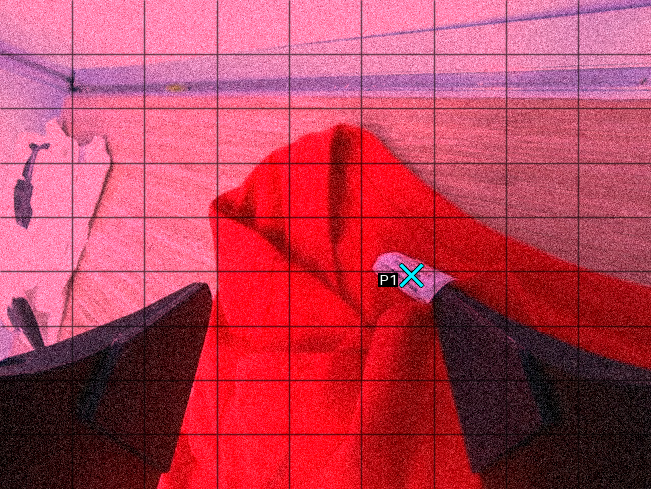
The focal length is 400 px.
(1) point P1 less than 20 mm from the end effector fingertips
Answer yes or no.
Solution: no
